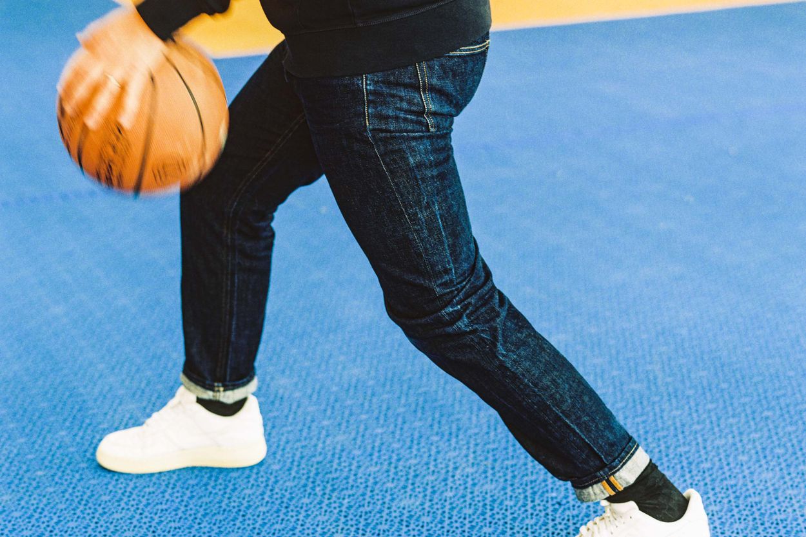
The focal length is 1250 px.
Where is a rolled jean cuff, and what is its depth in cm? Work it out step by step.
Position in the image: (614, 476)
Opposite edges: (579, 499), (645, 453)
Apparent span = √((645 - 579)² + (499 - 453)²) = 80 px
Real span ≈ 12.5 cm
Distance = focal length · real span / apparent span = 1250 · 12.5 / 80 = 195.3 cm
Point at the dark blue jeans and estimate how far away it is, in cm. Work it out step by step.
Position in the image: (396, 241)
Opposite edges: (232, 116), (635, 476)
Apparent span = √((635 - 232)² + (476 - 116)²) = 540 px
Real span ≈ 81.7 cm
Distance = focal length · real span / apparent span = 1250 · 81.7 / 540 = 189.1 cm
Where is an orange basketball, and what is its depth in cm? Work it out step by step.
Position in the image: (157, 128)
Opposite edges: (86, 173), (222, 86)
Apparent span = √((222 - 86)² + (173 - 86)²) = 161 px
Real span ≈ 24.3 cm
Distance = focal length · real span / apparent span = 1250 · 24.3 / 161 = 188.7 cm
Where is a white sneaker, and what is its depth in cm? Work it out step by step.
Position in the image: (186, 439)
Opposite edges: (97, 450), (261, 429)
Apparent span = √((261 - 97)² + (450 - 429)²) = 165 px
Real span ≈ 30.5 cm
Distance = focal length · real span / apparent span = 1250 · 30.5 / 165 = 231.1 cm
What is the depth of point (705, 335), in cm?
266.7
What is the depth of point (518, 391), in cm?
187.4
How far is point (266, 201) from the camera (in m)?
2.114
